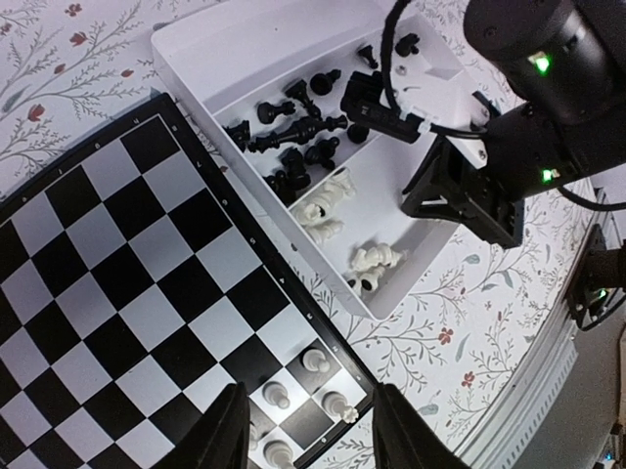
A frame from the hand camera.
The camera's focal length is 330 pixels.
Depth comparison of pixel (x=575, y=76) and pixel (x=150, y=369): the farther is pixel (x=150, y=369).
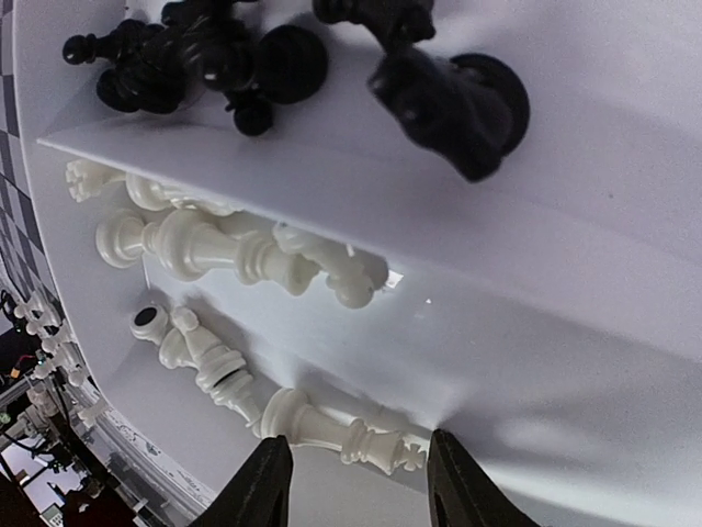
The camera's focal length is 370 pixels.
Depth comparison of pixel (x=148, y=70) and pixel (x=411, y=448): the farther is pixel (x=411, y=448).
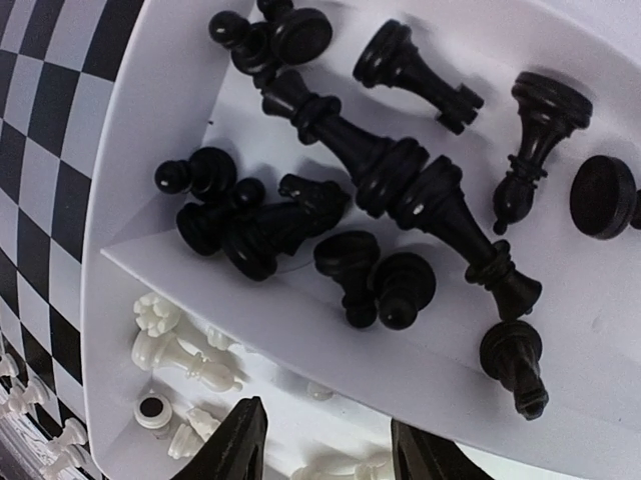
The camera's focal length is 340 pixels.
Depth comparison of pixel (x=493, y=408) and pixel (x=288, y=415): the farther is pixel (x=288, y=415).
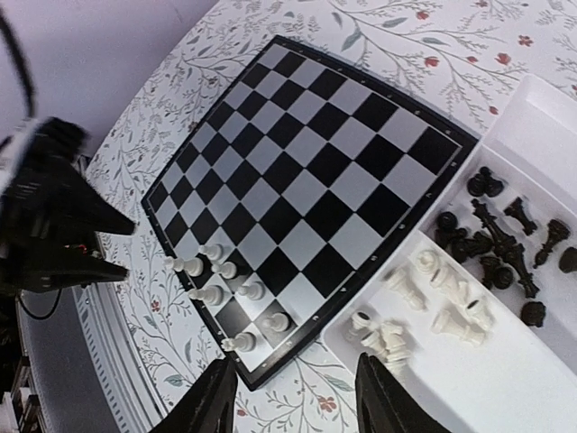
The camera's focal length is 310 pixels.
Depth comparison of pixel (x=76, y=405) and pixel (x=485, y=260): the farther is pixel (x=76, y=405).
